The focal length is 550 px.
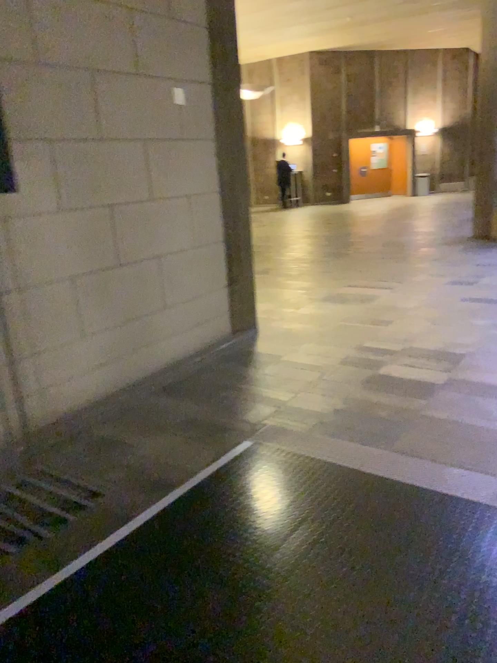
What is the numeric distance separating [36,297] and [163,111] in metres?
1.66

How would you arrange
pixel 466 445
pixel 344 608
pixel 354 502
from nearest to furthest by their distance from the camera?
pixel 344 608 → pixel 354 502 → pixel 466 445

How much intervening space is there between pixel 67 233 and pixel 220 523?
202 cm

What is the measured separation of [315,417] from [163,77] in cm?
257

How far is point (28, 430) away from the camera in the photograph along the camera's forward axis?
3156 mm

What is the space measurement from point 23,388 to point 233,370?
1481mm

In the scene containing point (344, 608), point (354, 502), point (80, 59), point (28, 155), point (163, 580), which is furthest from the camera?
point (80, 59)

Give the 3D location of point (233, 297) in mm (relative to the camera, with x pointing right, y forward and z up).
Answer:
(-126, 4809, 231)

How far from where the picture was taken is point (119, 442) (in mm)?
3082

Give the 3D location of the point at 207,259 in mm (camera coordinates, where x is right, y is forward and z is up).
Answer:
(-333, 4539, 539)

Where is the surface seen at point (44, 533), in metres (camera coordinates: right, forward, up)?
(-0.86, 2.32, -0.88)

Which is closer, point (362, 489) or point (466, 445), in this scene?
point (362, 489)

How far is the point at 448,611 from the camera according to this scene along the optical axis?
1.71m

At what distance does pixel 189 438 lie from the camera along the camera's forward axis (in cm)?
310

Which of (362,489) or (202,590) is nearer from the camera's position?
(202,590)

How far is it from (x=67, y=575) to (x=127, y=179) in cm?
258

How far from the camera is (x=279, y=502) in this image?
2369 mm

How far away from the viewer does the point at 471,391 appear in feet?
11.2

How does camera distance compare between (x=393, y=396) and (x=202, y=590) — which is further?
(x=393, y=396)

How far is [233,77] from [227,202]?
0.98 metres

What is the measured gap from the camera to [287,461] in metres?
2.73

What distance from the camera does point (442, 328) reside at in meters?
4.59

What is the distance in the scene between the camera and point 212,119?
172 inches
